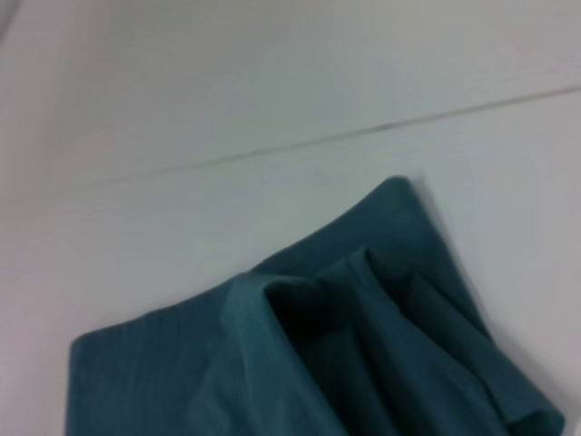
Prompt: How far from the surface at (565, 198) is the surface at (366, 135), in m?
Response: 0.14

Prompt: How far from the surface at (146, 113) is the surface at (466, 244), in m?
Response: 0.37

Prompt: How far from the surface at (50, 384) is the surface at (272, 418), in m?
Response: 0.26

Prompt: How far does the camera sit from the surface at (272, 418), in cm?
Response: 27

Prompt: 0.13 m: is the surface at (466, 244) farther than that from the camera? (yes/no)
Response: Yes.

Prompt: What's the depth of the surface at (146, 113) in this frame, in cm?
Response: 56

